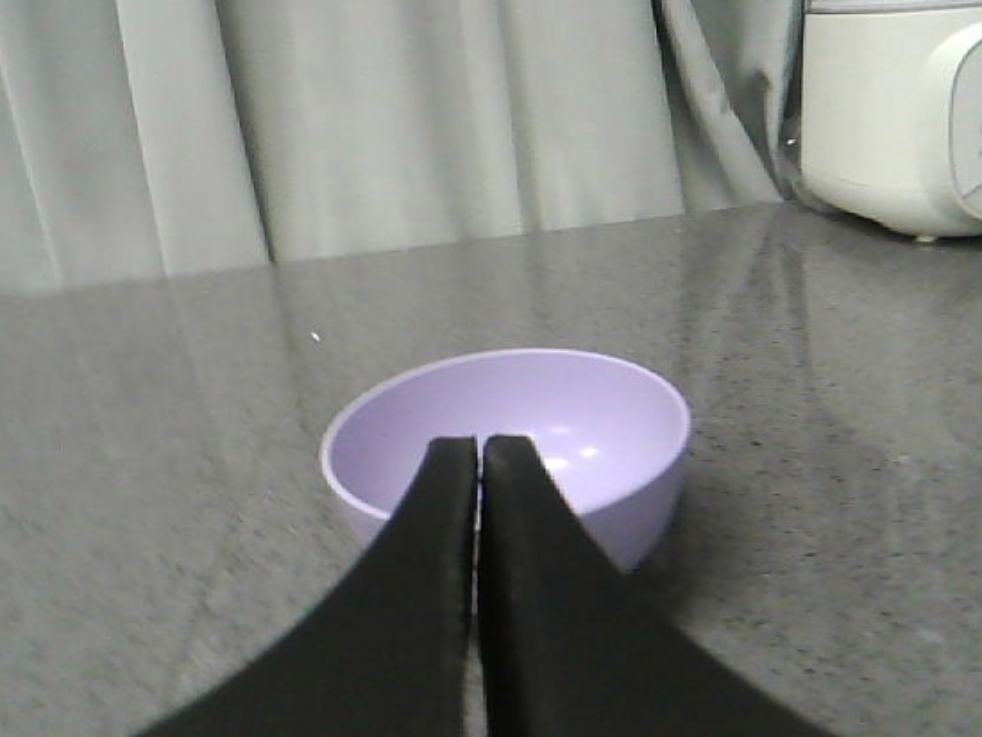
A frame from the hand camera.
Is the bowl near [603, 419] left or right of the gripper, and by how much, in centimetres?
5.2 to the right
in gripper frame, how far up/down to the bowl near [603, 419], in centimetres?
11.5 down
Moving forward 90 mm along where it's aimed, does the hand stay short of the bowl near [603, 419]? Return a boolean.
True
